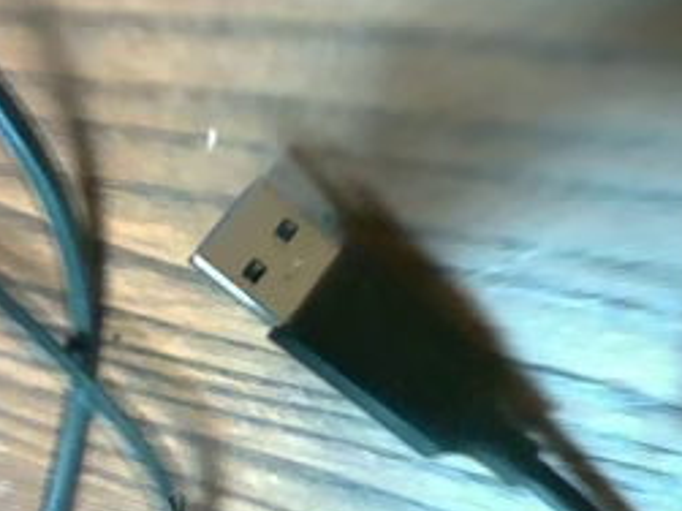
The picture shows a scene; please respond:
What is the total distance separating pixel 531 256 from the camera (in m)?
0.101

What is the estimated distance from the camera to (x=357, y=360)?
10.5cm

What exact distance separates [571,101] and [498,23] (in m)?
0.011

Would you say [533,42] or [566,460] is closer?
[533,42]

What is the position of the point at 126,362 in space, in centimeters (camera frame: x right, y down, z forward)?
(-3.1, 1.6, 13.6)

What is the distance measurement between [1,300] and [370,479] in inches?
2.44

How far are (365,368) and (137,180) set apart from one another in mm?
39

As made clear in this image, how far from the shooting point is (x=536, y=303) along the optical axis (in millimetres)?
104

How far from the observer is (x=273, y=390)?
127 mm

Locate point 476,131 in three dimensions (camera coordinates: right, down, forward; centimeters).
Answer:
(1.5, -1.4, 9.6)

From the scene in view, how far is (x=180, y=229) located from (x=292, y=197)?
18mm

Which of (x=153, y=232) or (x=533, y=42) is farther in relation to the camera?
(x=153, y=232)

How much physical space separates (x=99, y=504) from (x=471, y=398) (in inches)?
3.08

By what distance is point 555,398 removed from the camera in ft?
0.359

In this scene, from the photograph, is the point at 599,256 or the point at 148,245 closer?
the point at 599,256

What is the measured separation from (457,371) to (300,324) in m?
0.023

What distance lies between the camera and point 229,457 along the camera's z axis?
0.139m

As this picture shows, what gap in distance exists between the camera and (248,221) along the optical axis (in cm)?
10.4

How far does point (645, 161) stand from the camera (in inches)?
3.53

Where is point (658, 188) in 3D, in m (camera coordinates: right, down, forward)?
(0.034, -0.007, 0.091)

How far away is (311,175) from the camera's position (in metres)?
0.107
